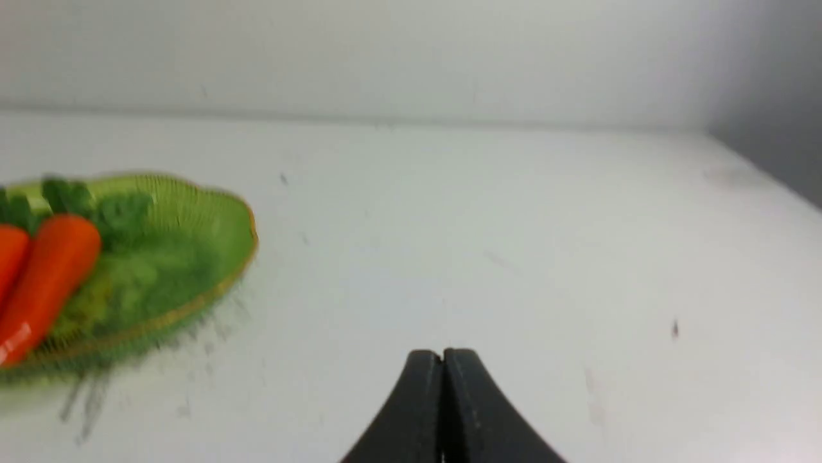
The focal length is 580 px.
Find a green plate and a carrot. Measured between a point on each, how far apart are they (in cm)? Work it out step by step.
Green plate: pixel (211, 212), depth ≈ 46.7 cm
Carrot: pixel (47, 277), depth ≈ 37.7 cm
Offset in the image plane ≈ 8.6 cm
Depth offset = 46.7 - 37.7 = 9.0 cm
Distance = √(offset in the image plane² + depth offset²) = √(8.6² + 9.0²) = 12.4 cm
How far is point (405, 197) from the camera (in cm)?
56.0
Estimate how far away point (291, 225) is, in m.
0.500
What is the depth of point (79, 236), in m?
0.419
